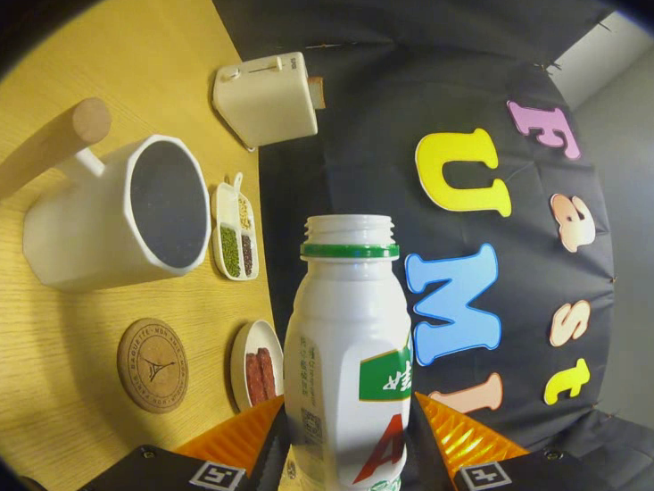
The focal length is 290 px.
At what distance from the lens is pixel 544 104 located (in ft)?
2.466

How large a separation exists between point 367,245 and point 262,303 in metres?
0.478

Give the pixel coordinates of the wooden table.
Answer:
(45, 353)

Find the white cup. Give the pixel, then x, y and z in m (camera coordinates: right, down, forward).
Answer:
(120,214), at (-0.085, -0.018, 0.098)

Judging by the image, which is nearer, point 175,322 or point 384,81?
point 175,322

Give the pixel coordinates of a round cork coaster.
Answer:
[153, 365]

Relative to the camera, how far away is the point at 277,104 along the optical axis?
17.35 inches

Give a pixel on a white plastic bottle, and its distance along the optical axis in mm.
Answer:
(348, 344), 88 mm

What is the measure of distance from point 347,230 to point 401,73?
3.154 feet

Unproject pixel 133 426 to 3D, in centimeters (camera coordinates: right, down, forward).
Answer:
(-15.2, 14.4, 14.0)

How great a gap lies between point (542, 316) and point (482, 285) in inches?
10.15

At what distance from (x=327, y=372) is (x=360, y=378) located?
11 millimetres

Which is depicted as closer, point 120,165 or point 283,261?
point 120,165

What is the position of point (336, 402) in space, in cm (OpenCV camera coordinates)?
(0.2, 6.0, 8.6)

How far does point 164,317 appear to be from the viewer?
0.797 ft

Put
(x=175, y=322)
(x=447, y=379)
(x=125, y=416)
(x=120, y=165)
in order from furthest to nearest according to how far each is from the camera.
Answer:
(x=447, y=379) → (x=175, y=322) → (x=125, y=416) → (x=120, y=165)

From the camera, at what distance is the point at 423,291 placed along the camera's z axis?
706mm

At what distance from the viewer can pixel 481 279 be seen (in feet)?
2.302

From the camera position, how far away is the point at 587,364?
64.9cm

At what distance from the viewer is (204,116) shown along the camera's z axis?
0.412 m

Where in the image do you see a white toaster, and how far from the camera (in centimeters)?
[269, 98], 42.2 centimeters

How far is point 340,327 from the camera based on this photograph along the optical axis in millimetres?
90
